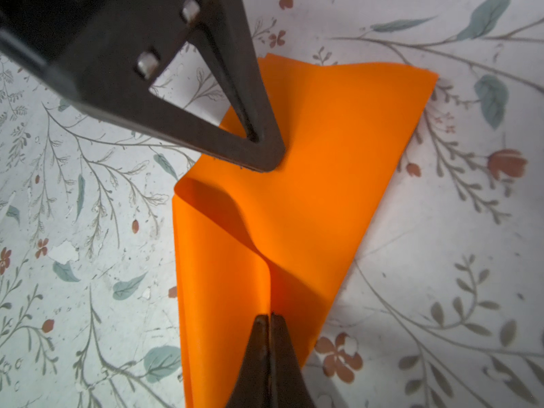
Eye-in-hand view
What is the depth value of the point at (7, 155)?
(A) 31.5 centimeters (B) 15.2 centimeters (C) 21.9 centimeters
(C)

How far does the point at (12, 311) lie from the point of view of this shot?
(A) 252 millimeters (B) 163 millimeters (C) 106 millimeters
(B)

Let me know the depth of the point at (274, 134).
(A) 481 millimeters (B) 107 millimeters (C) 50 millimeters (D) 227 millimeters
(B)

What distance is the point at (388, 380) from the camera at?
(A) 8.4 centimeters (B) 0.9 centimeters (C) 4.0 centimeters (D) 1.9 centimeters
(A)

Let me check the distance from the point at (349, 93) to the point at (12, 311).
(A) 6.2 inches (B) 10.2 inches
(B)

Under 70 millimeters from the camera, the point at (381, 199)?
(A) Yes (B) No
(B)

